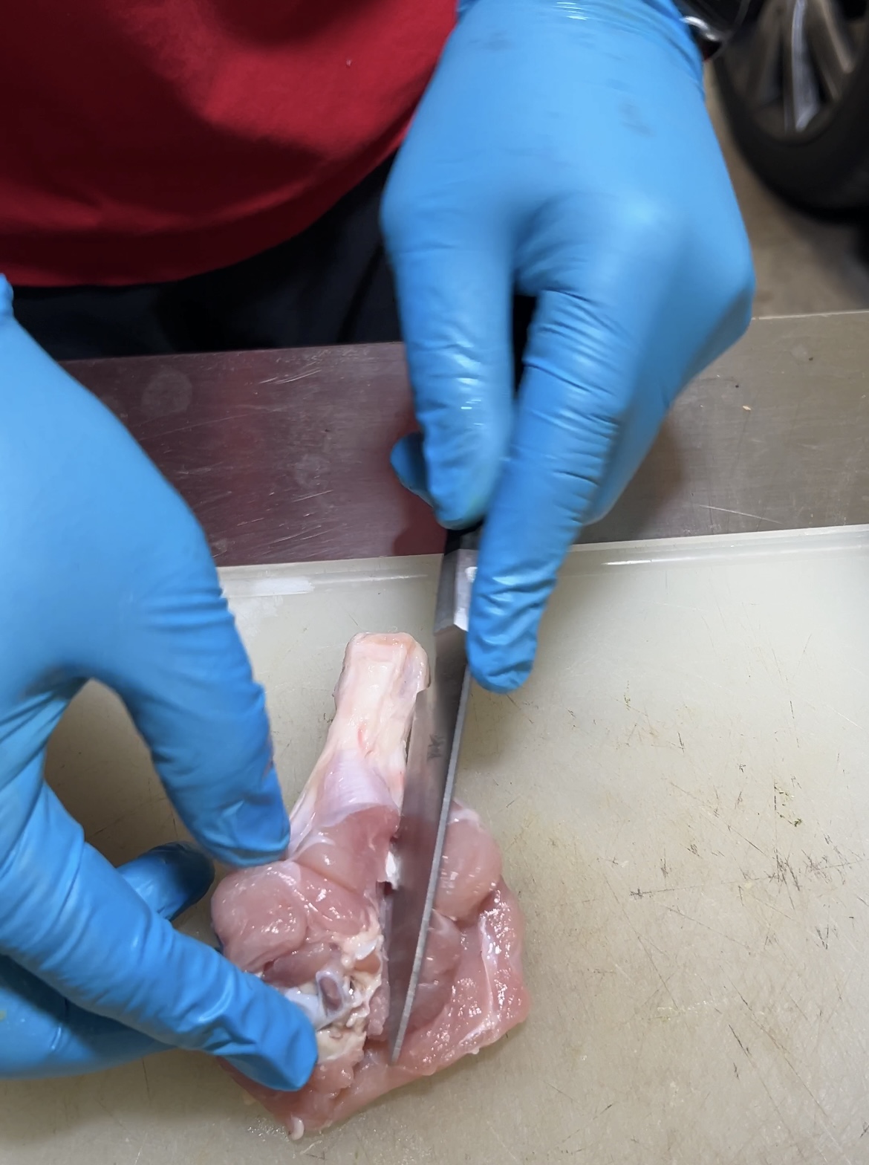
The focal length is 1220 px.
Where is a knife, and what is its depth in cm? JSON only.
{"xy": [428, 781], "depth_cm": 32.9}
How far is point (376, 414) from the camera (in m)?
0.40
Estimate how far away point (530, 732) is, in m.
0.38
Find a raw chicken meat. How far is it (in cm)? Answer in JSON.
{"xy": [352, 908], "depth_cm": 33.3}
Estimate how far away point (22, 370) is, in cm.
27.6
